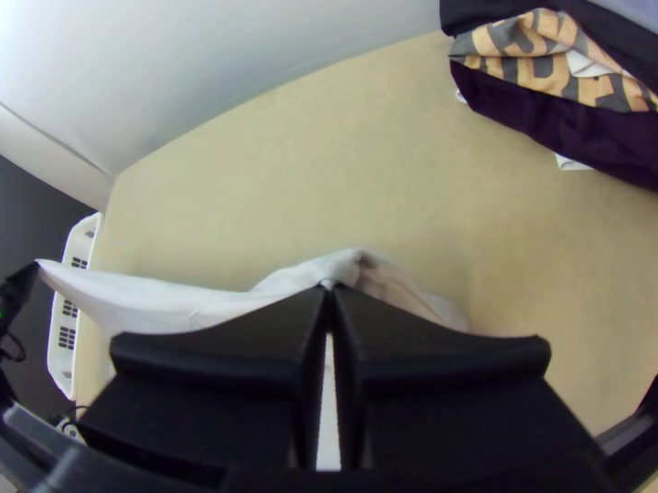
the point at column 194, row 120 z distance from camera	728 millimeters
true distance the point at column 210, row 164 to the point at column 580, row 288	536 millimeters
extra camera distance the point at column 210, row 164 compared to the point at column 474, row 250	244 millimeters
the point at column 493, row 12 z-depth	173 millimeters
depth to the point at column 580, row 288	193 millimeters
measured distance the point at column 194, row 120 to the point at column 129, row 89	205 millimeters
